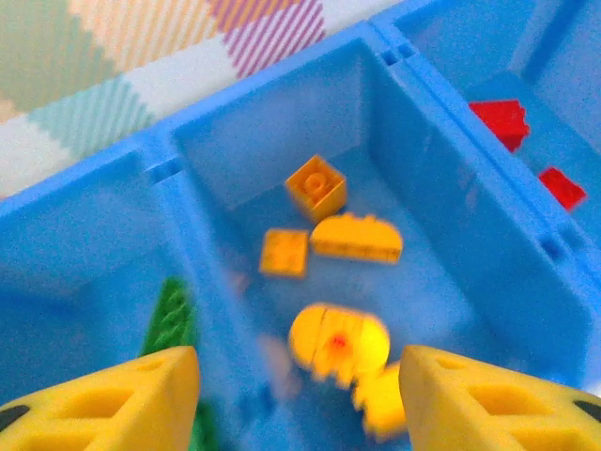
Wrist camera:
- Horizontally in the frame, is the hand to the right or left of the yellow lego seen at (315,187)?
Options: right | left
- left
- Which direction on screen, down or up, brings the yellow lego seen at (315,187) to the blue bin seen at (489,286)?
Options: up | down
- down
- Is the yellow brick seen at (285,246) situated within 10 cm of the tips of the gripper's fingers, straight-line?
Options: Yes | No
- No
- Does a forward move of 24 cm take the gripper's fingertips past the blue bin seen at (489,286)?
Options: Yes | No
- Yes
- State which way the blue bin seen at (489,286) must move sideways for it to be horizontally centred in the photo.
Options: left | right
- left
